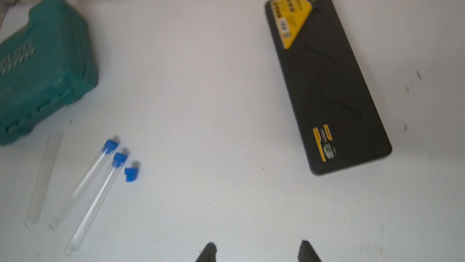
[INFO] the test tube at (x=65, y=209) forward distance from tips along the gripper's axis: 7.0in
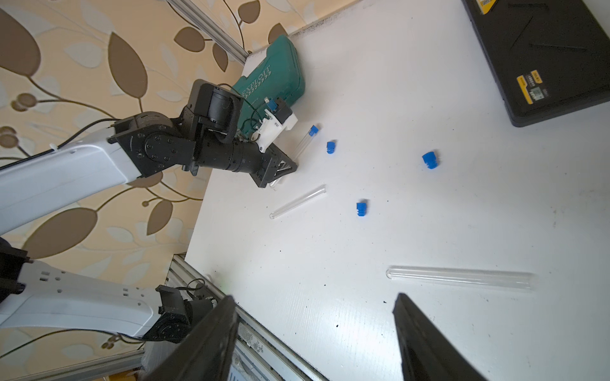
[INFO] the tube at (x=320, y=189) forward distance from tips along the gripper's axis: 12.4in
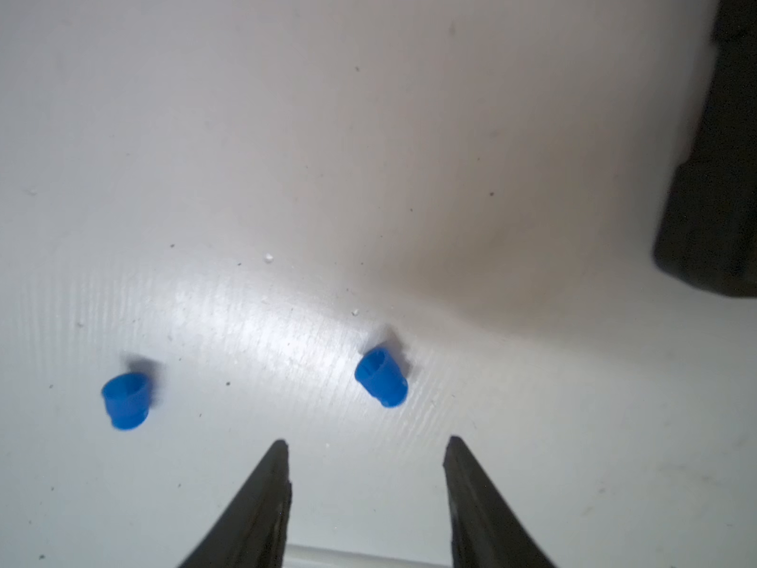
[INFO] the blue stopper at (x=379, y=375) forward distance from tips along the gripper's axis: 1.4in
